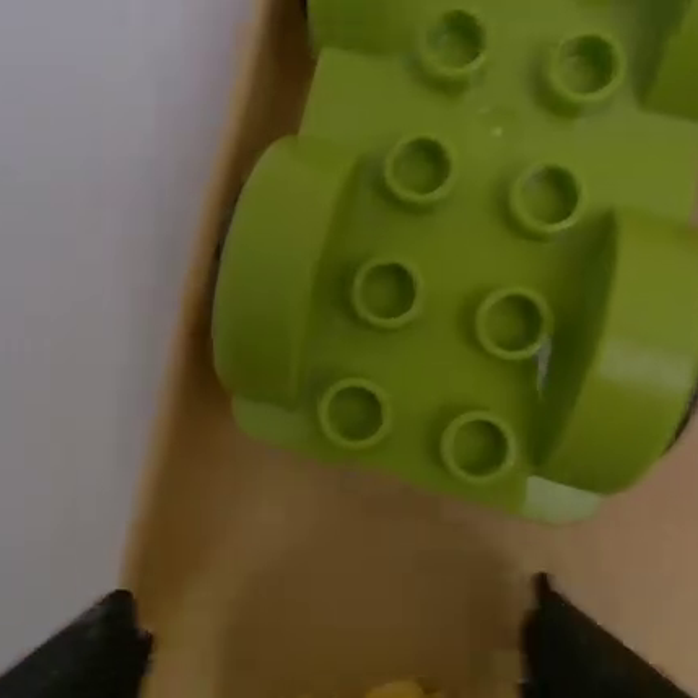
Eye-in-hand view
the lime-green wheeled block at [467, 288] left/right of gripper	right
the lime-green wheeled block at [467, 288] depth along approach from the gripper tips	1.3 cm
